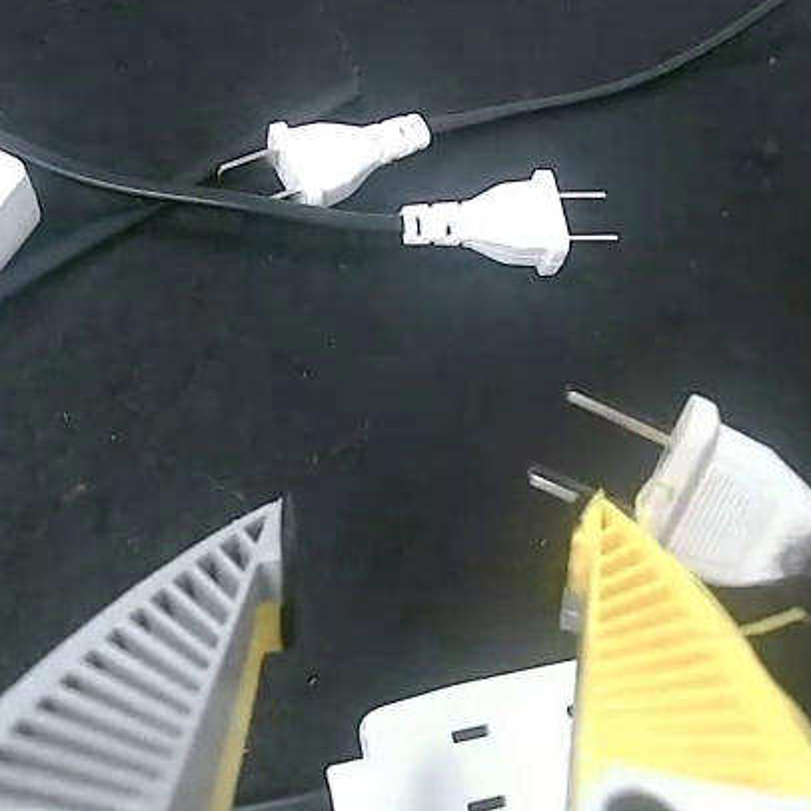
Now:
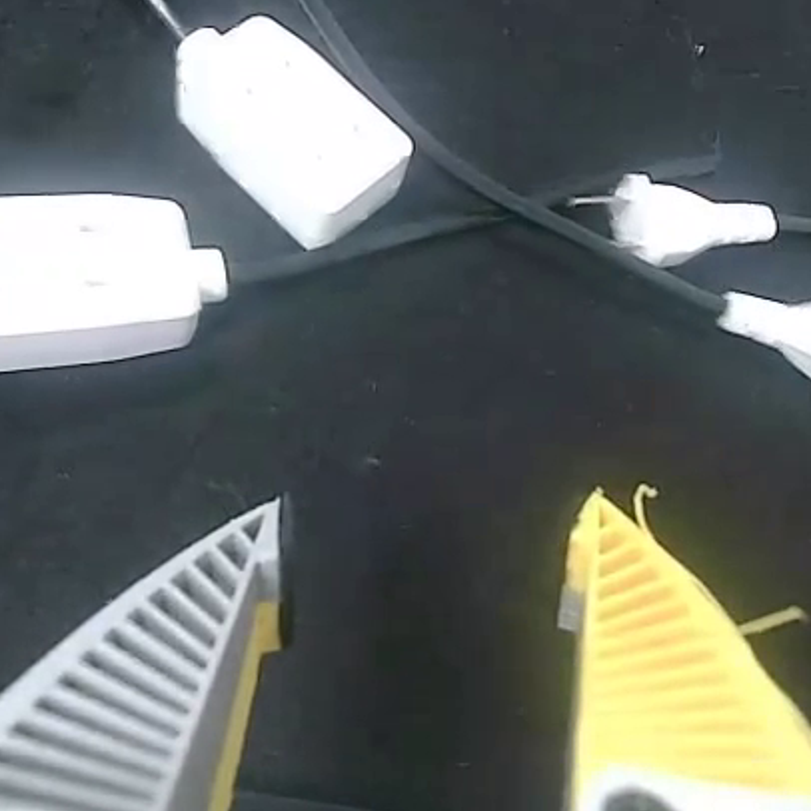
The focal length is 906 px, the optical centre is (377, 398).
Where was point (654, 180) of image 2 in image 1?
[293, 124]
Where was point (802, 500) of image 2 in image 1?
[523, 381]
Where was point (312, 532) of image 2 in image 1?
[37, 580]
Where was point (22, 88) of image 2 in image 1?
out of view
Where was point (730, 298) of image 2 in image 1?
[406, 213]
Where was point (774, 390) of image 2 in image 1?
[472, 286]
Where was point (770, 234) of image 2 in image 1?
[426, 140]
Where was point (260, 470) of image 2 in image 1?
out of view
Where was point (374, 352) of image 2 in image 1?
[59, 381]
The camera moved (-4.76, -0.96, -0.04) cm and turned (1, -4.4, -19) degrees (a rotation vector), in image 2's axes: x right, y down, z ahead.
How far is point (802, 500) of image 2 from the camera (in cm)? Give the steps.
Same point in image 1: (523, 381)
Lens distortion: small
With the camera's turn undone = (523, 381) rotated by (-1, 4.4, 19) degrees = (589, 457)
Disparity in x = 589 - 802 = -213 px
Pixels from centre = 589 - 377 = 212 px
Depth = (focal length · move right - pixels from centre · move ahead) / disparity = (906 · (-4.76) - 212 · (-0.04)) / (-213) = (-4312.56 - (-8.48)) / (-213) = -4304.08 / (-213) = 20.2 cm
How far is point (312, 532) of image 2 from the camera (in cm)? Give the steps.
Same point in image 1: (37, 580)
Lens distortion: small
With the camera's turn undone = (37, 580) rotated by (-1, 4.4, 19) degrees = (71, 484)
Disparity in x = 71 - 312 = -241 px
Pixels from centre = 71 - 377 = -306 px
Depth = (focal length · move right - pixels from centre · move ahead) / disparity = (906 · (-4.76) - (-306) · (-0.04)) / (-241) = (-4312.56 - 12.24) / (-241) = -4324.8 / (-241) = 17.9 cm
